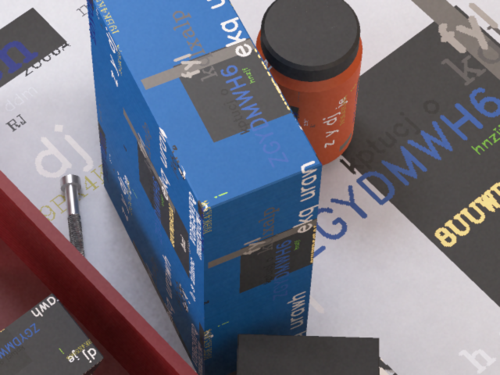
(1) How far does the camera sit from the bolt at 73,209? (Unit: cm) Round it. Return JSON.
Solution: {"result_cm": 115}
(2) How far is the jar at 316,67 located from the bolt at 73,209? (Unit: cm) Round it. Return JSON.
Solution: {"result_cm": 17}
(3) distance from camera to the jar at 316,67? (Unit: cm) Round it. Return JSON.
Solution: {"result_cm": 108}
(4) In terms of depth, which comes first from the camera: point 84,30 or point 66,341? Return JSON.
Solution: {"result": "point 66,341"}
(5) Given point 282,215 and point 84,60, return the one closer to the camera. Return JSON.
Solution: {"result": "point 282,215"}
